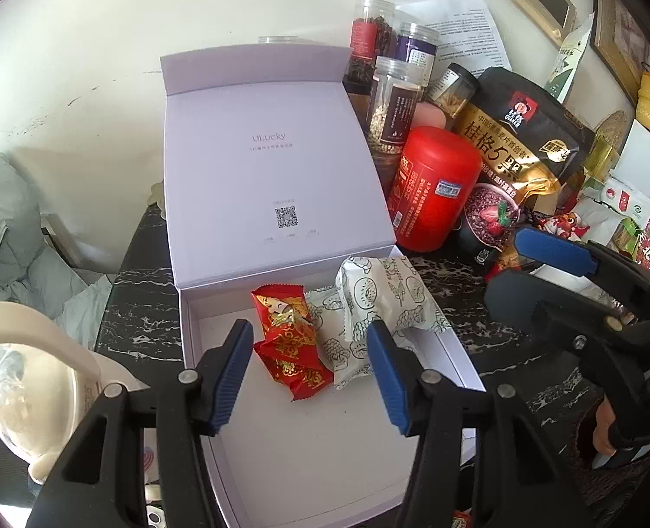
depth of the point at 91,244
Answer in cm. Answer: The range from the camera to the point at 91,244 is 53.6 centimetres.
What distance separates the point at 138,399 from the point at 188,141? Answer in cm. Answer: The point at 138,399 and the point at 188,141 sit about 24.9 centimetres from each other.
what depth is the point at 188,141 at
Answer in cm. Answer: The estimated depth of the point at 188,141 from the camera is 22.6 centimetres.
Estimate depth: the point at 138,399. Answer in cm. Answer: In camera coordinates, the point at 138,399 has a depth of 6.2 centimetres.
Give me the depth of the point at 368,219. Answer in cm. Answer: From the look of it, the point at 368,219 is 27.1 centimetres from the camera.
Please report the distance between the lens and the point at 308,311. Answer in cm. Answer: The range from the camera to the point at 308,311 is 23.2 centimetres.
As seen in the photo, which lies farther from the camera: the point at 157,396 or the point at 411,151? Answer: Of the point at 157,396 and the point at 411,151, the camera is farther from the point at 411,151.
Estimate how far the point at 157,396 lies from the point at 91,244 in the physical scene. Answer in cm. Answer: The 3D distance between the point at 91,244 and the point at 157,396 comes to 77.6 centimetres.
